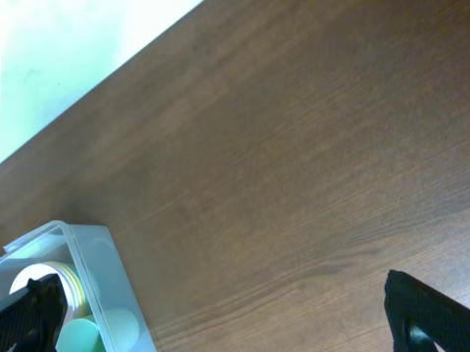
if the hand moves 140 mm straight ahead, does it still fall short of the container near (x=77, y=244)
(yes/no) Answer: yes
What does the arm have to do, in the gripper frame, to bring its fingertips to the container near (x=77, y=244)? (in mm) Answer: 178 mm left / 175 mm down / 254 mm forward
